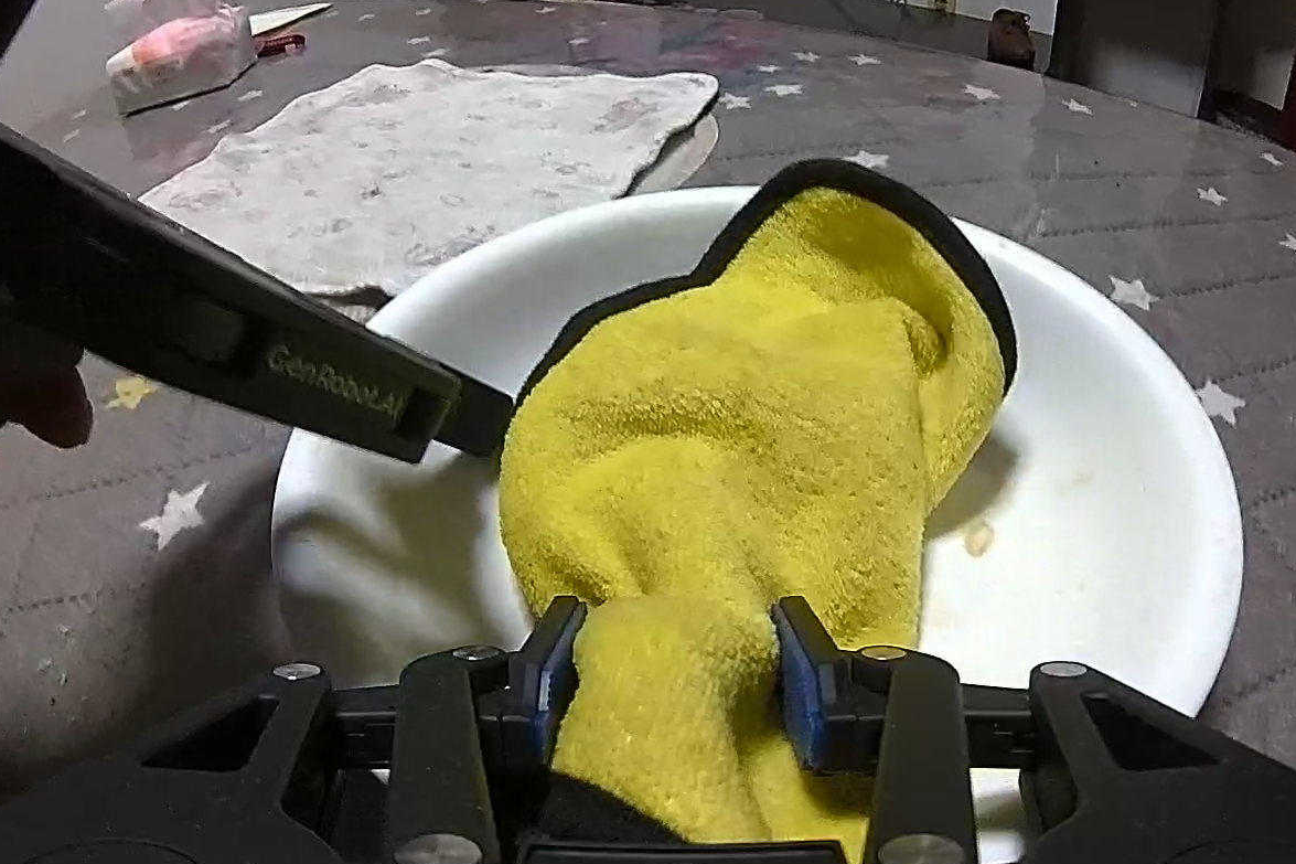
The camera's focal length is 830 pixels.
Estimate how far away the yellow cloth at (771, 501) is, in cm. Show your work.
Real size ≈ 9.5 cm
Endpoints: (514, 417), (924, 552)
Size in pixels = √((924 − 514)² + (552 − 417)²) = 432 px
Depth = focal length × real size ÷ size in pixels = 830 × 9.5 ÷ 432 = 18.3 cm
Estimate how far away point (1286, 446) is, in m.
0.222
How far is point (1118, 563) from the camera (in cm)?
16.9
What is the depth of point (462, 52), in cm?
57.1
